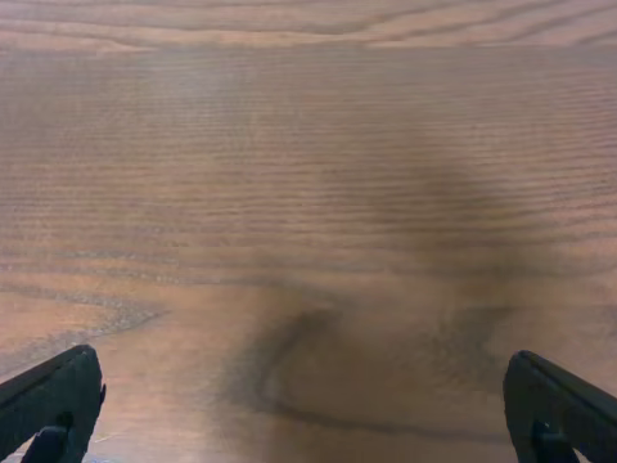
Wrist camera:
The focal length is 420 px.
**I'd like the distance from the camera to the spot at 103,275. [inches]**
It's about 7.7 inches away.

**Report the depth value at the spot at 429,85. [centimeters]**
25.5 centimeters from the camera.

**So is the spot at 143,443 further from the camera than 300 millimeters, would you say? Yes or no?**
no

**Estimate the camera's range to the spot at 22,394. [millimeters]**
The camera is 69 millimeters from the spot at 22,394.

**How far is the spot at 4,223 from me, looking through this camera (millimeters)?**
Depth: 208 millimeters.

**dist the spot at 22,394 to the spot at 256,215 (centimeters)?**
~14.8 centimeters

